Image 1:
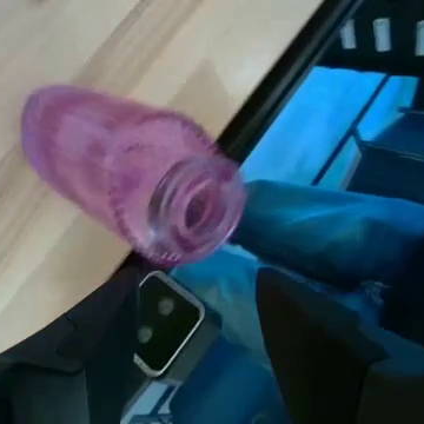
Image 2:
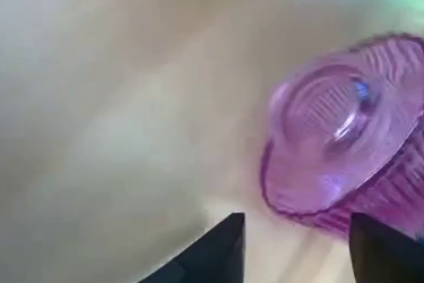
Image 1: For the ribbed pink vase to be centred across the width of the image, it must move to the right.
